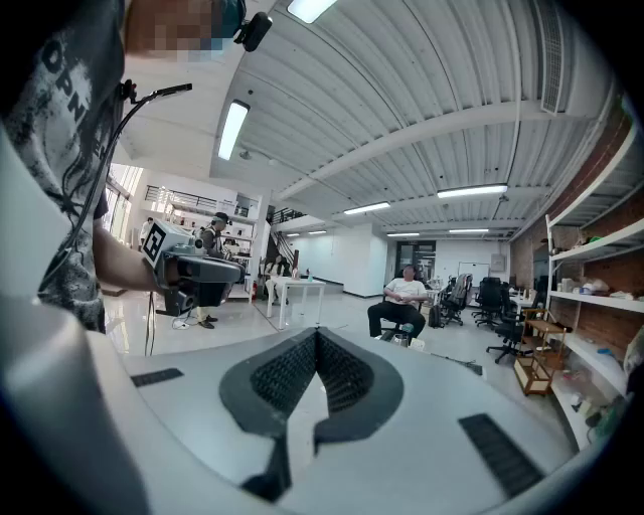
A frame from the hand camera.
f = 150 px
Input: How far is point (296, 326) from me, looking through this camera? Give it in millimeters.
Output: Depth: 2393mm.
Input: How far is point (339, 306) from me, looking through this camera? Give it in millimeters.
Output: Depth: 3951mm.
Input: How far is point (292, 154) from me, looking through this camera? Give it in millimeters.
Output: Depth: 2362mm.
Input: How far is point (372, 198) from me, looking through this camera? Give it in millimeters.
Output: Depth: 3663mm.
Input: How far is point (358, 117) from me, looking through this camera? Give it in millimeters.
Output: Depth: 1462mm.
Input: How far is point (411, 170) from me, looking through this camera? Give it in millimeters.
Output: Depth: 2270mm.
